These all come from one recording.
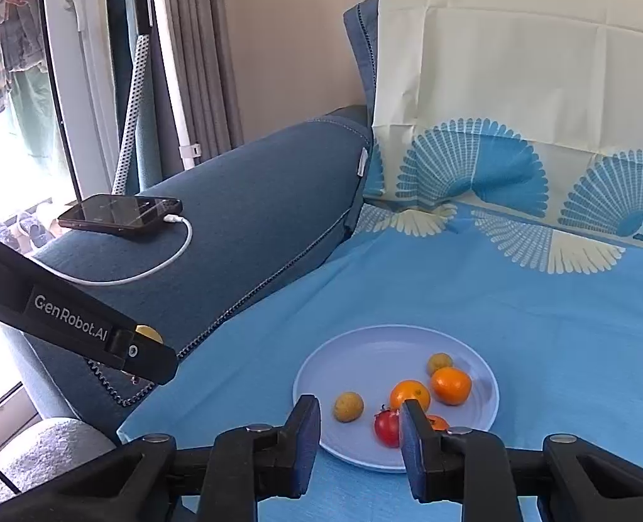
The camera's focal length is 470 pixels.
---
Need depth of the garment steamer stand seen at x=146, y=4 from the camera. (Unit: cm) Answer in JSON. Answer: {"result_cm": 77.5}
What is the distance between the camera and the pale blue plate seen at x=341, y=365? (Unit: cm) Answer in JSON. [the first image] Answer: {"result_cm": 48.2}
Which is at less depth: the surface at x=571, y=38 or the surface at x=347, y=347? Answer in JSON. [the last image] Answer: {"result": "surface at x=347, y=347"}
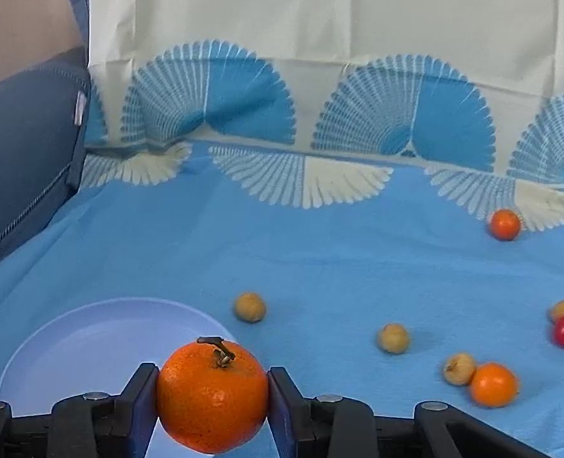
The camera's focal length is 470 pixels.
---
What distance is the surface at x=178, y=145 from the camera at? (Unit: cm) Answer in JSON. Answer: {"result_cm": 68.2}
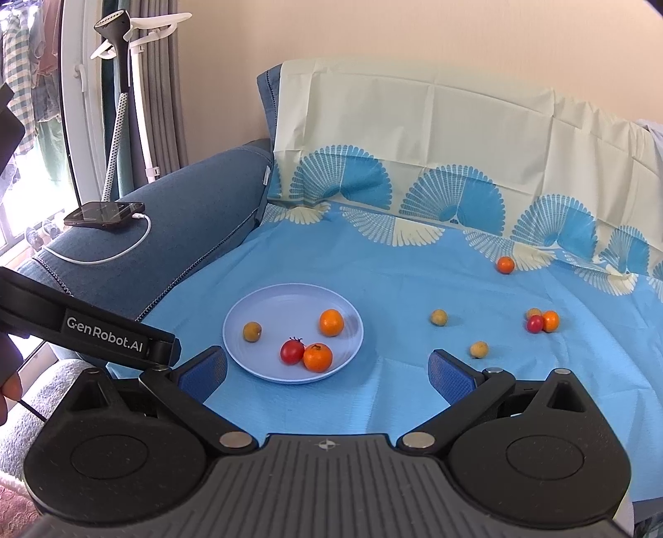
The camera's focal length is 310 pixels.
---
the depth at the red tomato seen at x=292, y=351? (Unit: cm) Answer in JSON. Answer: {"result_cm": 38.6}
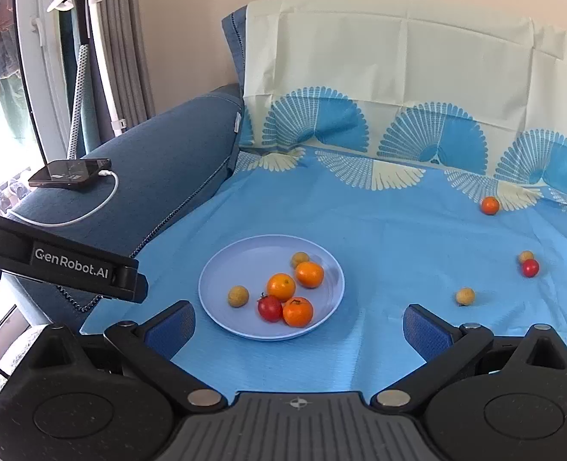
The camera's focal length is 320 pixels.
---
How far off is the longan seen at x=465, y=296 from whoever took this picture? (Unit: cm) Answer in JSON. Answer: {"result_cm": 38.1}
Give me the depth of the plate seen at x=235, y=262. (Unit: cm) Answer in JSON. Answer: {"result_cm": 47.5}
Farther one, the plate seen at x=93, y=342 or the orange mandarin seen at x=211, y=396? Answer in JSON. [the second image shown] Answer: {"result": "plate"}
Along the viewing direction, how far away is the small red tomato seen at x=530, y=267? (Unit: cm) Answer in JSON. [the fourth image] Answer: {"result_cm": 40.2}
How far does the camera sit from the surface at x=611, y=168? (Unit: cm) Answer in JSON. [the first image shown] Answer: {"result_cm": 62.4}
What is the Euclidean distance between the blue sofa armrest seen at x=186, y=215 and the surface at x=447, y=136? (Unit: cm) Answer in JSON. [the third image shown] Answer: {"result_cm": 59.1}
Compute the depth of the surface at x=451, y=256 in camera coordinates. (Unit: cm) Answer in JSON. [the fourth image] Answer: {"result_cm": 46.7}
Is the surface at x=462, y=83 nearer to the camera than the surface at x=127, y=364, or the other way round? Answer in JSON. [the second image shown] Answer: {"result": "surface at x=127, y=364"}
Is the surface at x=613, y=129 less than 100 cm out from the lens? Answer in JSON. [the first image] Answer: {"result": true}
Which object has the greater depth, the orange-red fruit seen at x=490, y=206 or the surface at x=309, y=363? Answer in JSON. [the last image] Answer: {"result": "orange-red fruit seen at x=490, y=206"}
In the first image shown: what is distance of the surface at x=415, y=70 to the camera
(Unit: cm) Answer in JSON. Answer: {"result_cm": 74.2}
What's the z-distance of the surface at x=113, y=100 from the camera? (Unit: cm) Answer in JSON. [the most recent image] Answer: {"result_cm": 79.2}
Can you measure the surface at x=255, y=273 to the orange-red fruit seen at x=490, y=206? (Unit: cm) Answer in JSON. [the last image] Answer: {"result_cm": 46.1}
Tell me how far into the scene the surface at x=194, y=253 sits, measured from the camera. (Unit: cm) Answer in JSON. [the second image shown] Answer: {"result_cm": 50.4}
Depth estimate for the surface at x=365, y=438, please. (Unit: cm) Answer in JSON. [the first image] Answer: {"result_cm": 39.9}
